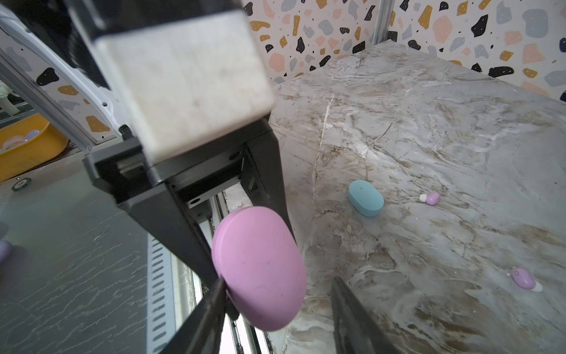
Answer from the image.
### How far to the side of the end effector does the pink oval charging case located at 258,262 lie? No need to be exact. Spell it out.
left by one centimetre

### What's the range from the camera to the pink oval charging case located at 258,262? No need to be exact. Spell it out.
ten centimetres

